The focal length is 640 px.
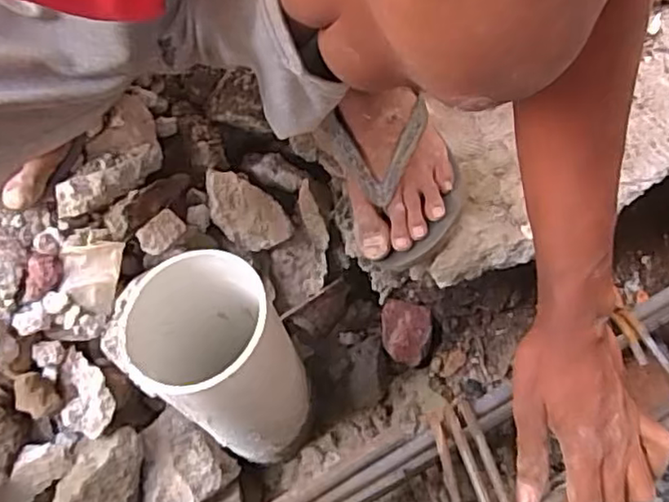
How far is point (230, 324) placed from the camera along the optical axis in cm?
65.3

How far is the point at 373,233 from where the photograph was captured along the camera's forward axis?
1.885 ft

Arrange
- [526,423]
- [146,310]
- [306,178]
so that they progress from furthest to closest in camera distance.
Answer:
[306,178] → [146,310] → [526,423]

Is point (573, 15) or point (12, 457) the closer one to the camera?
point (573, 15)

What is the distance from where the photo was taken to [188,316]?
0.60 metres

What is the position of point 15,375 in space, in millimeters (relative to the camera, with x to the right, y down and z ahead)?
(-300, 114, 676)

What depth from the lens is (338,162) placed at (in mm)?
686

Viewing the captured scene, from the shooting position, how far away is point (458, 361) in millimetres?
748

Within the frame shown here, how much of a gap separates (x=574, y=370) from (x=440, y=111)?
1.001 feet

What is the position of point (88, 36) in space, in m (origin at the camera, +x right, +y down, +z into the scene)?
(-0.171, -0.154, 0.459)

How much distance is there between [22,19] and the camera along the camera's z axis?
448mm

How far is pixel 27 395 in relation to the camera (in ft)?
2.20

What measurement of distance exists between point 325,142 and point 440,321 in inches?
9.92

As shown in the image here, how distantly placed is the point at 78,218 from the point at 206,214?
0.13 meters

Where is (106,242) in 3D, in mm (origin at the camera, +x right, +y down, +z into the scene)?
(-233, -14, 703)

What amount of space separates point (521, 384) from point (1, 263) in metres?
0.52

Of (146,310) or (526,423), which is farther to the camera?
(146,310)

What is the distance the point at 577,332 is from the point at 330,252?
1.253 ft

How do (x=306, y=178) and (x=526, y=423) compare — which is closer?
(x=526, y=423)

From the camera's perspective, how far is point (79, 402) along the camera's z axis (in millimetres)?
681

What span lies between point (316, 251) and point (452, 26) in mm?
588

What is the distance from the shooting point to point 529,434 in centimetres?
46.6

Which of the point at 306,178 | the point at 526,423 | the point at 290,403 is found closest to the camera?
the point at 526,423
